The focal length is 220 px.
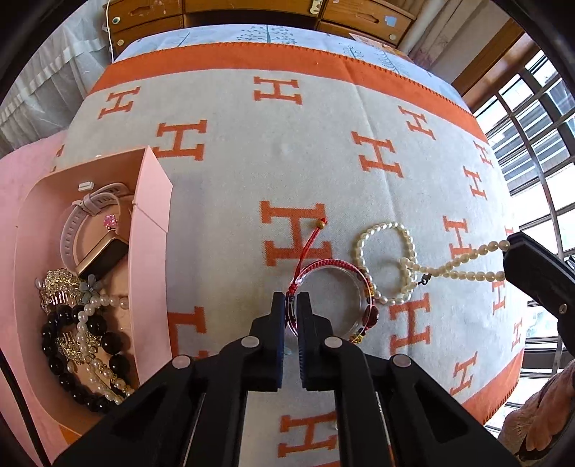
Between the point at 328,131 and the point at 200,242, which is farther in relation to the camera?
the point at 328,131

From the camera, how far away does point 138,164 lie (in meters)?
0.104

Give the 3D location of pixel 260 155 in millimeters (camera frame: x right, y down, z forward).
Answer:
(-19, -67, 157)

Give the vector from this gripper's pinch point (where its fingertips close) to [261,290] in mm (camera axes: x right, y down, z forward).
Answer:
(-15, -6, 5)

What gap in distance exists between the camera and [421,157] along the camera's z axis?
0.627 feet

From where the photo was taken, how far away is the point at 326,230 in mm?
152

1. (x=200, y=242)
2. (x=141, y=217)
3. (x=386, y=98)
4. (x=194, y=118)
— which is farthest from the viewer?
(x=386, y=98)

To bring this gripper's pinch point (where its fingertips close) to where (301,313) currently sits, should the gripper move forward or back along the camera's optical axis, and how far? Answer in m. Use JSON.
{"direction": "back", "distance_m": 0.032}

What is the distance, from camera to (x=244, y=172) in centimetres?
15.1

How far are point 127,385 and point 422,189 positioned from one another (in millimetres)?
290

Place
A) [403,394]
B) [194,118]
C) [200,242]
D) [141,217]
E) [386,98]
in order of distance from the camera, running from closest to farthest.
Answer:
[403,394] < [141,217] < [200,242] < [194,118] < [386,98]

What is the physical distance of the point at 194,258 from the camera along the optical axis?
0.133 metres

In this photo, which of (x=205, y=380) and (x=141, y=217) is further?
(x=141, y=217)

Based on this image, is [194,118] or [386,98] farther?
[386,98]

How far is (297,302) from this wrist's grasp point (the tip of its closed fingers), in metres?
0.031

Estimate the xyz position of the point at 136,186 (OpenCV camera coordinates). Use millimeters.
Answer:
(-73, -28, 88)

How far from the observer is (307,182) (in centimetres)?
15.8

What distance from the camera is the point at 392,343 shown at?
14.1cm

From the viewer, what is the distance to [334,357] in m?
0.072

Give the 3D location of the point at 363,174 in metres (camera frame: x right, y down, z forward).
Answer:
(0.064, -0.057, 0.169)

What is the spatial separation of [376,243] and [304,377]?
11.8cm

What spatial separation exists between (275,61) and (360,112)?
11.6 cm

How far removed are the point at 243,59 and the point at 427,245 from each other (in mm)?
275

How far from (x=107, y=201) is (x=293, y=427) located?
209 millimetres

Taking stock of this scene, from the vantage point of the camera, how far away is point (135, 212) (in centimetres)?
8.6

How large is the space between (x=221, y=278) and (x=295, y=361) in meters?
0.072

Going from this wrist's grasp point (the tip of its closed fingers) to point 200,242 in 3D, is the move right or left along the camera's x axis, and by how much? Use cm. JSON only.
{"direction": "left", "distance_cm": 5.5}
